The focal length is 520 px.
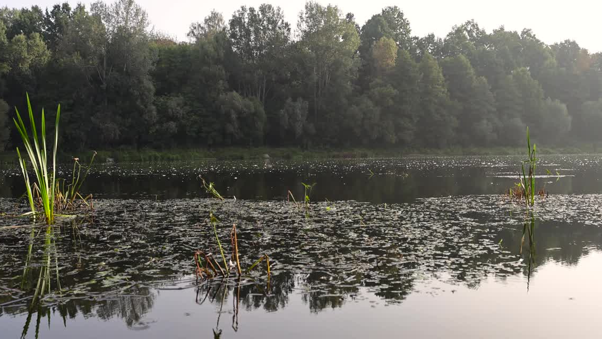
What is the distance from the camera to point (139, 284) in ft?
25.0

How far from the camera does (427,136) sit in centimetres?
7458

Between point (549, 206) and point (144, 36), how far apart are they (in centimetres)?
5446

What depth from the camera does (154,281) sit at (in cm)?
776

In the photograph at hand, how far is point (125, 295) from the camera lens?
7111 mm

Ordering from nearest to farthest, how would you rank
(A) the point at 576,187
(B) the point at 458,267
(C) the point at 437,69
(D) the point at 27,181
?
(B) the point at 458,267 → (D) the point at 27,181 → (A) the point at 576,187 → (C) the point at 437,69

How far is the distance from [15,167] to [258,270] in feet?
146

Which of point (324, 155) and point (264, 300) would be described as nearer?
point (264, 300)

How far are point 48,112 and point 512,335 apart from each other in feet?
211

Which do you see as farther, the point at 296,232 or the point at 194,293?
the point at 296,232

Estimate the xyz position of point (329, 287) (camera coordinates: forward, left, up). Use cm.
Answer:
(748, -41, -168)

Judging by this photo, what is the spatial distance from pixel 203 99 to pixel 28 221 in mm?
54259

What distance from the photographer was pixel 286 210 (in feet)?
50.8

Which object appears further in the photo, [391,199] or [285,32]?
[285,32]

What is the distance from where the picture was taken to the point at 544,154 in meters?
72.8

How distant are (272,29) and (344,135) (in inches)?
674

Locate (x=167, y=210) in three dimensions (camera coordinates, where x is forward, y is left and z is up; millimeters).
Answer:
(15730, 4028, -1224)

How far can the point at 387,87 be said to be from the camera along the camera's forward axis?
71102 mm

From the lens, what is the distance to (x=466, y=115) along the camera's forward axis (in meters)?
79.8

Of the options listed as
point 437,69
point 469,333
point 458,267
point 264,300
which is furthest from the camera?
point 437,69

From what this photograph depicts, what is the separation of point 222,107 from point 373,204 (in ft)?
150

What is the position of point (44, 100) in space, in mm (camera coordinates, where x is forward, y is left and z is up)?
(61286, 30279, 8127)

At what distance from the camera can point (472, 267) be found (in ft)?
28.2
